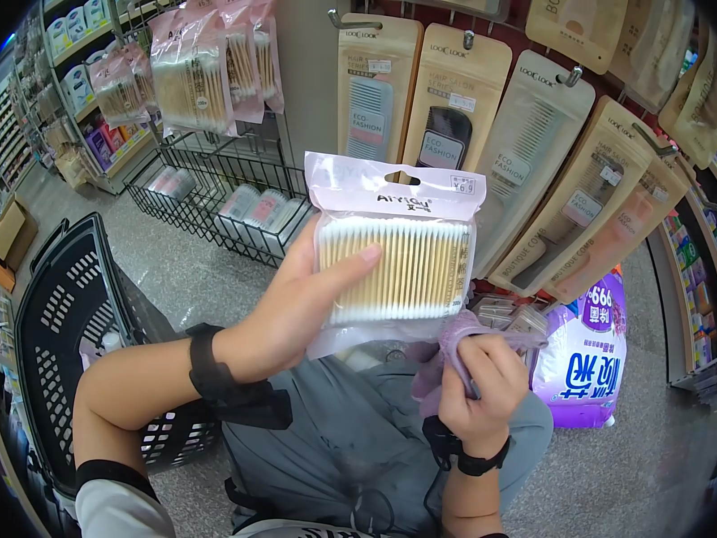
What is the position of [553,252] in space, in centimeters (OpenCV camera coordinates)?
(22.5, -1.8, 26.1)

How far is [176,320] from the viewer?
659 mm

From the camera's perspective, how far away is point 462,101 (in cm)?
17.9

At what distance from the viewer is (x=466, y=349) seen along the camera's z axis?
7.73 inches

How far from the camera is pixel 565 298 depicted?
0.33m

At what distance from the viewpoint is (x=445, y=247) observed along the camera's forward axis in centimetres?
20.0

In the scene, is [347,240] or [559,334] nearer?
[347,240]

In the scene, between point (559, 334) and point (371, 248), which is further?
point (559, 334)

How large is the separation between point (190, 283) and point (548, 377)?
3.175ft

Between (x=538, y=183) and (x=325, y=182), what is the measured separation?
0.19 meters

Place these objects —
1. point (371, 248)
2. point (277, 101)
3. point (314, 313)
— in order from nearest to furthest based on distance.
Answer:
point (314, 313) < point (371, 248) < point (277, 101)

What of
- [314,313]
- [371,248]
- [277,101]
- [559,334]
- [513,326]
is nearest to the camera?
[314,313]

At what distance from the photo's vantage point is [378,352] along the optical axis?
0.62 metres

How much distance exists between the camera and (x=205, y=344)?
0.560 feet

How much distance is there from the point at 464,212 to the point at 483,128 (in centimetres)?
7.5

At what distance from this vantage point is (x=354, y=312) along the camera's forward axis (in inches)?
7.67

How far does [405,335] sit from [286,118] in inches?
11.44

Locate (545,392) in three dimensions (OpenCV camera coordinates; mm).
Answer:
(397, 266, 444)

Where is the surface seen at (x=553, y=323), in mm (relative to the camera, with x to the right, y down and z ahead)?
(425, 121, 482)

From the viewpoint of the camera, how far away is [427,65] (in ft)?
0.56

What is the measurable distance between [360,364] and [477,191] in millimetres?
423

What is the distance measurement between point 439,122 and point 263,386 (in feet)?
0.93
